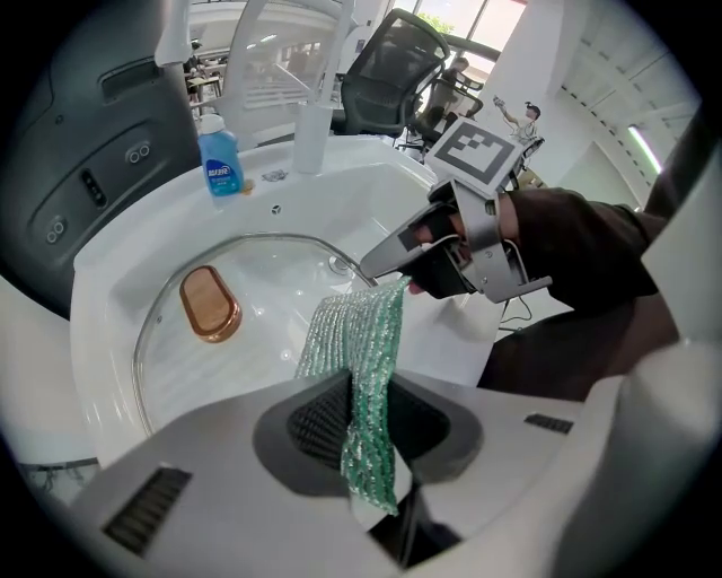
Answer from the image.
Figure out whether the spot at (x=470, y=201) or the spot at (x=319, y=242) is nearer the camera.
spot at (x=470, y=201)

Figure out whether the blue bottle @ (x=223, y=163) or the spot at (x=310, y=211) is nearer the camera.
blue bottle @ (x=223, y=163)

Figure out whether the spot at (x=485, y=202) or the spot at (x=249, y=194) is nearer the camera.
spot at (x=485, y=202)

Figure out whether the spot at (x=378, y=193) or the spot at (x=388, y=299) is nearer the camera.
spot at (x=388, y=299)

